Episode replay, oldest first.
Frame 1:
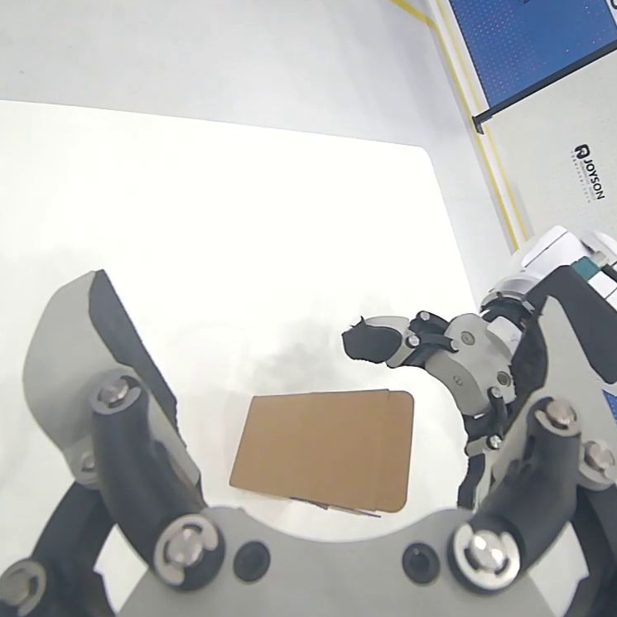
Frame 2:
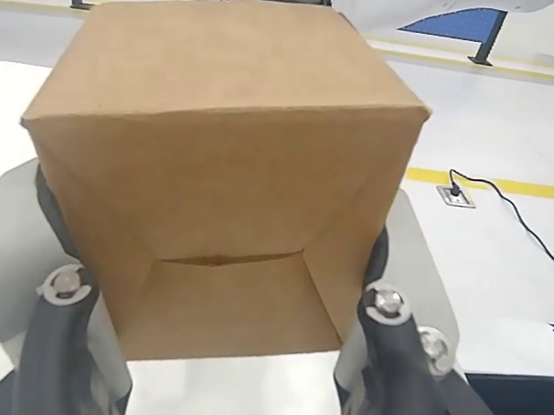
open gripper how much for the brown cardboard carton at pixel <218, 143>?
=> Best guess: 8 cm.
